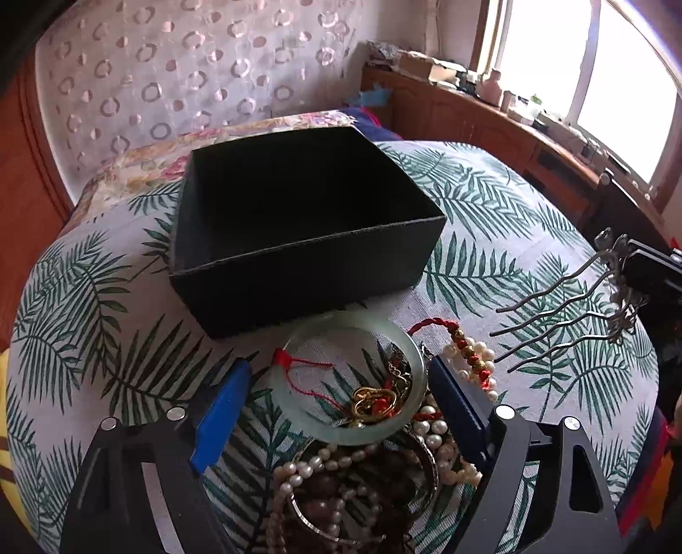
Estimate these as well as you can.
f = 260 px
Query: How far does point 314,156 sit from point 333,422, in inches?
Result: 7.2 in.
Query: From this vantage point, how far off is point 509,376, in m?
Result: 0.130 m.
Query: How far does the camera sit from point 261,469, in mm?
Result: 95 mm.
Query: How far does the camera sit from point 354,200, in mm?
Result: 201 mm.
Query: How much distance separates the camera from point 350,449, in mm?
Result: 96 mm.
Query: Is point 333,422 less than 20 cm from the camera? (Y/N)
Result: Y.
